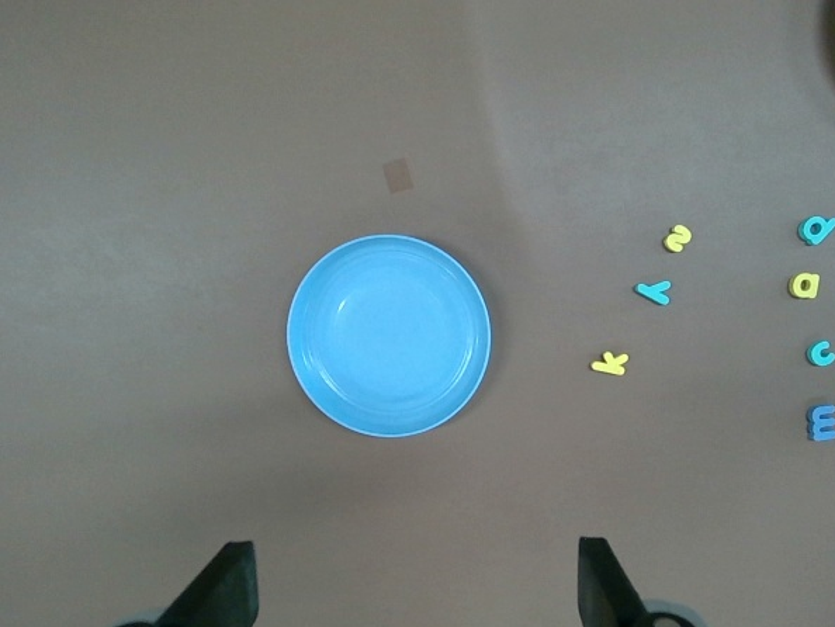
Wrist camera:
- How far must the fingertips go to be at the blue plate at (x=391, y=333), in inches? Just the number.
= 15.5
